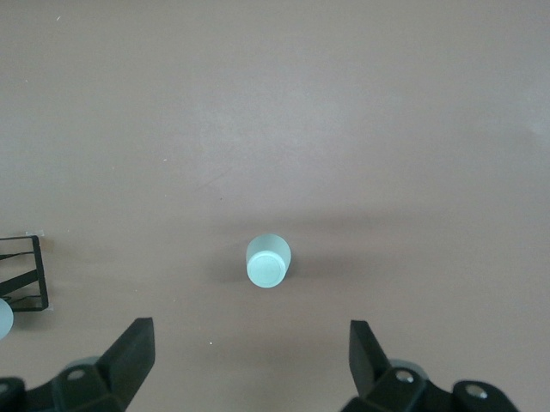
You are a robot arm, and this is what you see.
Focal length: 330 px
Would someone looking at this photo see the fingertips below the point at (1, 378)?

no

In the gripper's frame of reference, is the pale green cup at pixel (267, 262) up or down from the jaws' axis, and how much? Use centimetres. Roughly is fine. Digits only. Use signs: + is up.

-6

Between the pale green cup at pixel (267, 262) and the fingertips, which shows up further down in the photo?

the fingertips

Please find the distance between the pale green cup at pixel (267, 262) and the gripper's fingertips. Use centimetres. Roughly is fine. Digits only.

32

